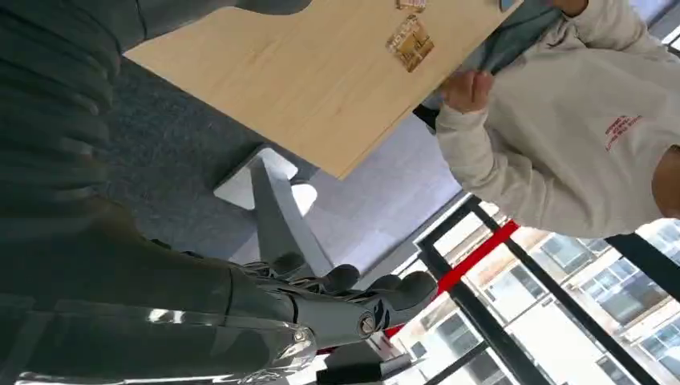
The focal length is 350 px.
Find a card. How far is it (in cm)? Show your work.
Pixel: (409, 43)
Endpoints: (397, 57), (424, 30)
Apparent size = √((424 - 397)² + (57 - 30)²) = 38 px
Physical size ≈ 5.3 cm
Depth = focal length × physical size / apparent size = 350 × 5.3 / 38 = 48.8 cm
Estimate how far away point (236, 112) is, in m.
0.423
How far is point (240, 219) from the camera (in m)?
1.854
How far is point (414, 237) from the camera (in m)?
3.699
